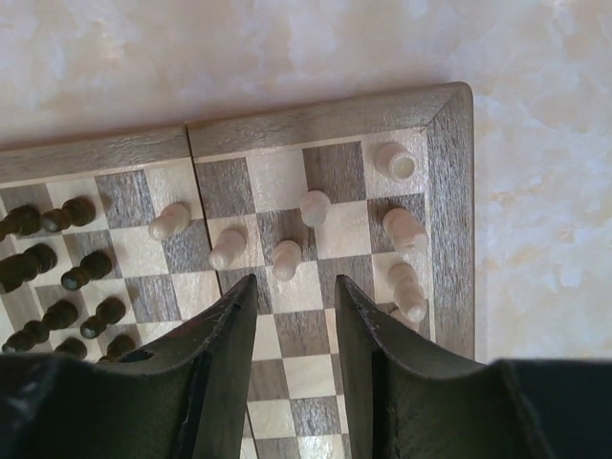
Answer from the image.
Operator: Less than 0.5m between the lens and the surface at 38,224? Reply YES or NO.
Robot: YES
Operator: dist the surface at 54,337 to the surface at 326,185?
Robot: 0.200m
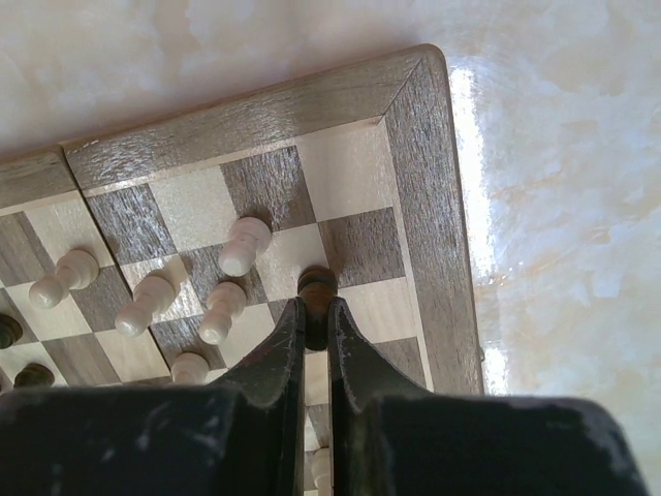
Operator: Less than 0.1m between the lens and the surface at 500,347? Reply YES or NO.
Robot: NO
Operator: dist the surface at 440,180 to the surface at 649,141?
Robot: 0.091m
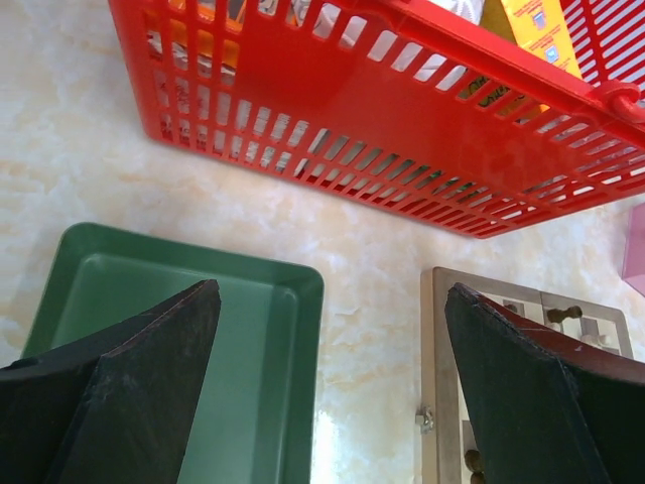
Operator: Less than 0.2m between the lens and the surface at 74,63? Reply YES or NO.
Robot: NO
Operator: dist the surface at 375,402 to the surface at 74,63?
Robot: 0.410m
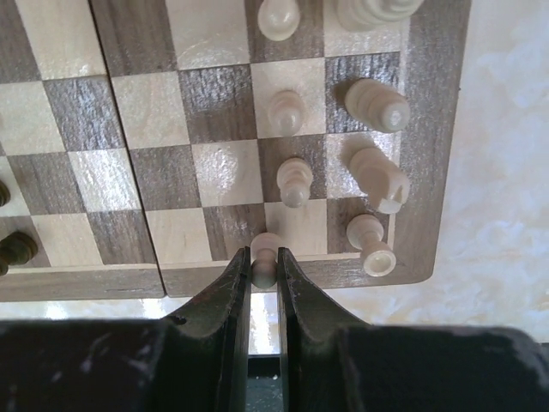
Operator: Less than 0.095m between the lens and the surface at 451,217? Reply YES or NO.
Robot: NO
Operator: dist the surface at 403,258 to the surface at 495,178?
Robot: 0.067m
